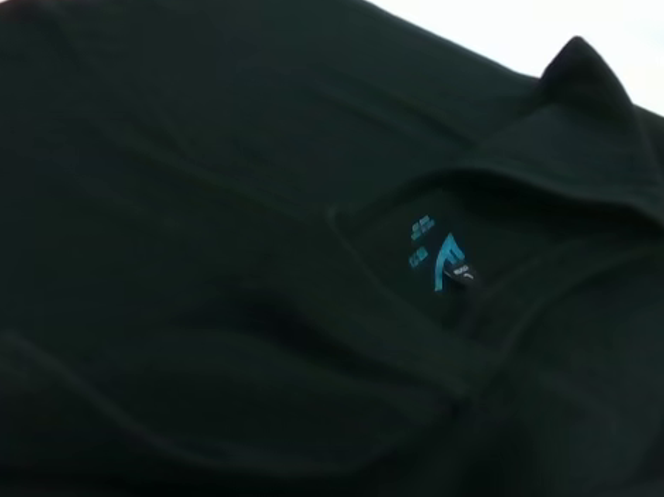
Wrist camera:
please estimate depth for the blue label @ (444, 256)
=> Approximately 36.0cm.
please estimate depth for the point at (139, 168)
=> Approximately 35.6cm.
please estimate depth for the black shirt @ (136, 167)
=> Approximately 35.6cm.
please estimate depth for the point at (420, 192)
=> Approximately 39.8cm.
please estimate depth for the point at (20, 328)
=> Approximately 26.4cm.
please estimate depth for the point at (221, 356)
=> Approximately 27.5cm.
